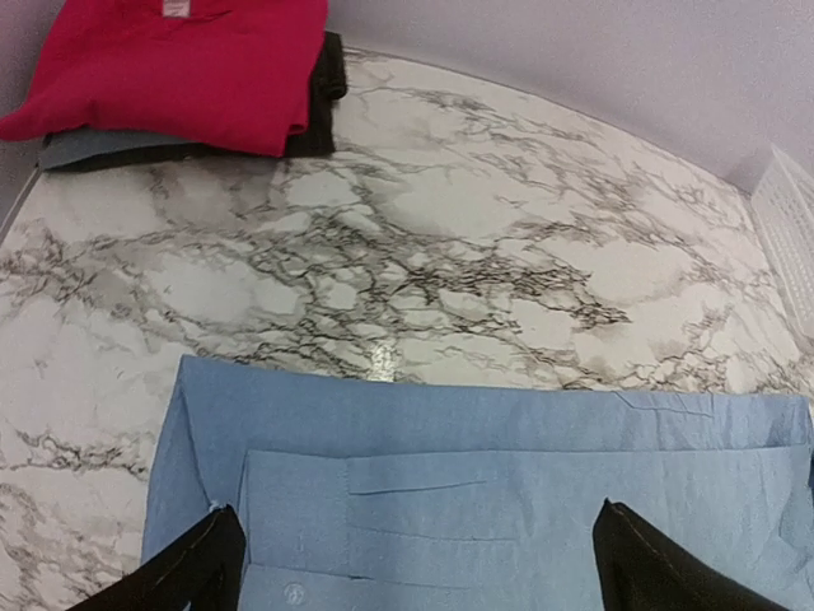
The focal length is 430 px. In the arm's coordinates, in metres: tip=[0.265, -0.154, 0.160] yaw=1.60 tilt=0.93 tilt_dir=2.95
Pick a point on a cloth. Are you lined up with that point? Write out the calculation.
Cloth: pixel (485, 484)
Where the gripper would land if it went straight down: (350, 525)
Error right in the image ≈ 0.081 m
Error up in the image ≈ 0.024 m
Image right, in the arm's axes = (cos(yaw), sin(yaw)) = (cos(1.60), sin(1.60)) = (-0.029, 1.000)
Image up, in the arm's axes = (-sin(yaw), cos(yaw)) = (-1.000, -0.029)
Move = error right * image right + error up * image up = 0.081 * (-0.029, 1.000) + 0.024 * (-1.000, -0.029) = (-0.026, 0.080) m
Target = tip + move = (0.265, -0.154) + (-0.026, 0.080) = (0.239, -0.074) m
Distance to move = sqrt((-0.026)^2 + 0.080^2) = 0.084 m
Lined up (within 0.02 m)? 0.084 >= 0.02, so no
